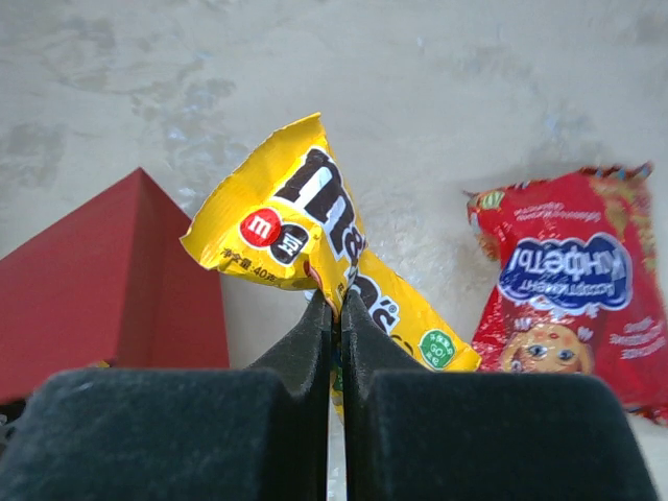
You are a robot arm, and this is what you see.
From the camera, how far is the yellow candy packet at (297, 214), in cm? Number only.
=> 13
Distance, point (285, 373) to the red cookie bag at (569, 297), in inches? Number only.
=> 12
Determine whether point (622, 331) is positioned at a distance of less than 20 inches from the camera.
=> yes
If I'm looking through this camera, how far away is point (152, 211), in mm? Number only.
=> 315
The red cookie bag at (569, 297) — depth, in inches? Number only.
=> 12
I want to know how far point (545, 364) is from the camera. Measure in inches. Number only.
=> 12
